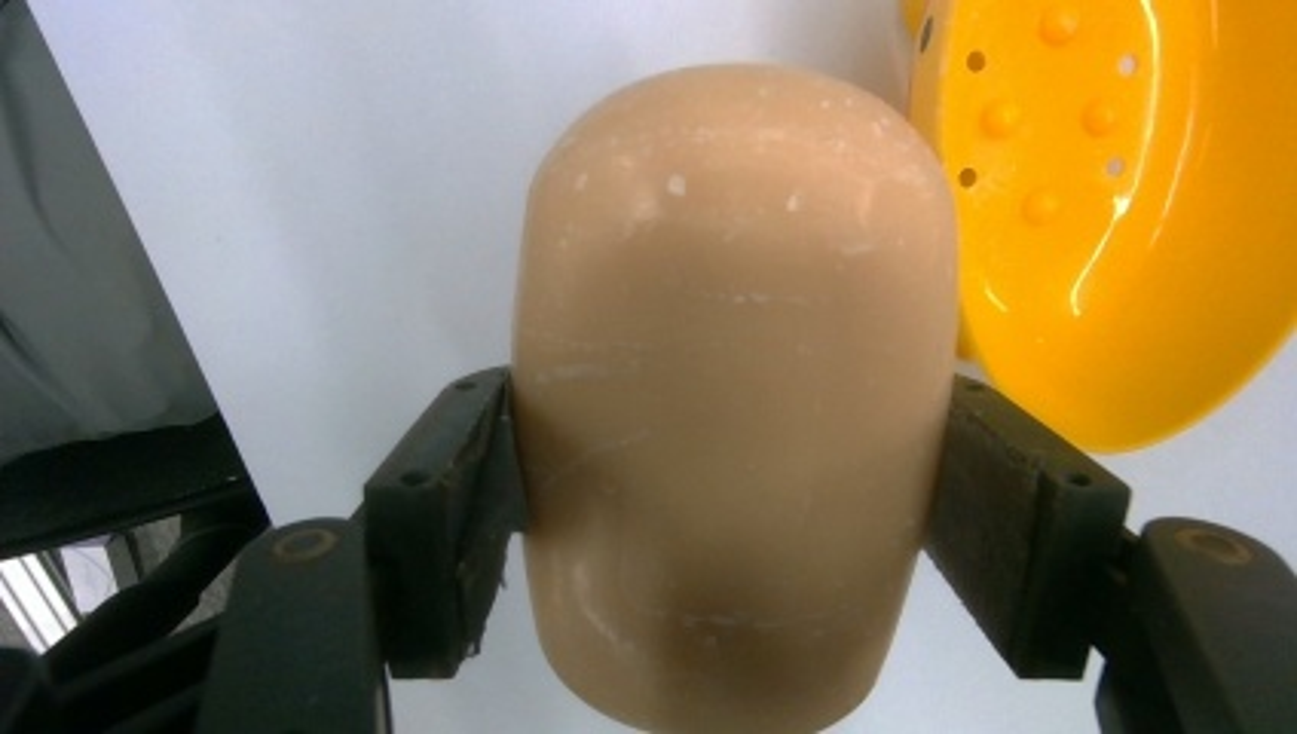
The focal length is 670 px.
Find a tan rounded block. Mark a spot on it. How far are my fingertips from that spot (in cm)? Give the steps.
Where the fingertips would meet: pixel (700, 405), depth ≈ 11.2 cm
Tan rounded block: pixel (735, 380), depth ≈ 7.2 cm
Ahead = object depth − fingertip depth = 7.2 − 11.2 = -4.0 cm
Right of the fingertips ≈ 0.1 cm
Down from the fingertips ≈ -0.5 cm
Total distance = √(ahead² + right² + down²) = √((-4.0)² + 0.1² + (-0.5)²) = 4.0 cm
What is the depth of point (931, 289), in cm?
7.3
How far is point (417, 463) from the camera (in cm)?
6.9
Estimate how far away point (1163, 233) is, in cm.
13.4
